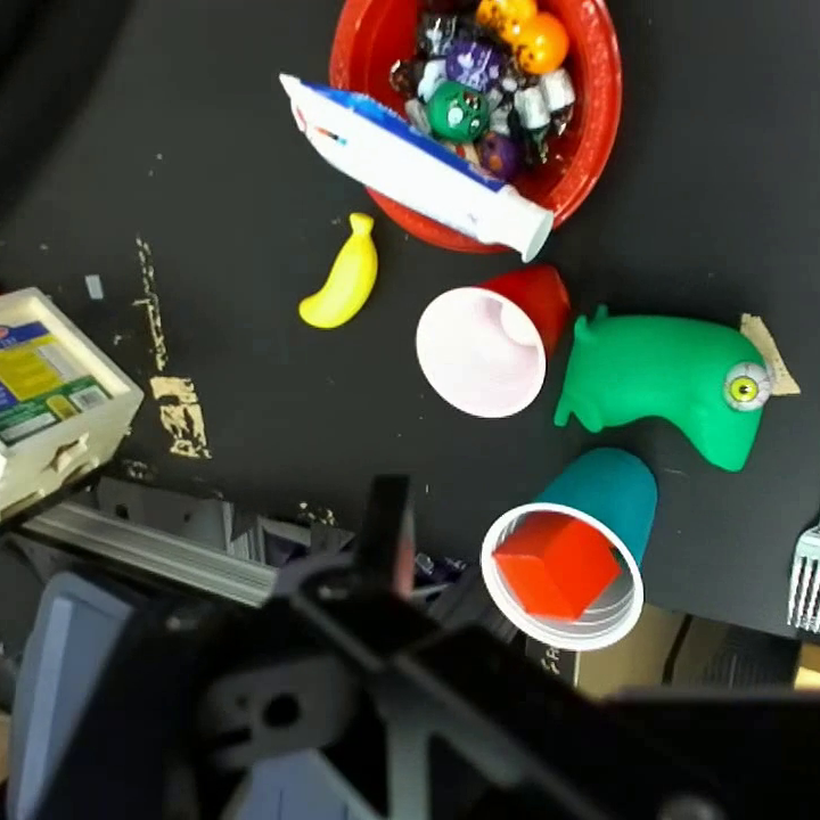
> In the image, which direction should the red cup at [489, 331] be nudged to increase its distance from the green toy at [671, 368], left or right?
Left
> To find the green toy in the image after spotting the red cup, should I look right or left?
Right
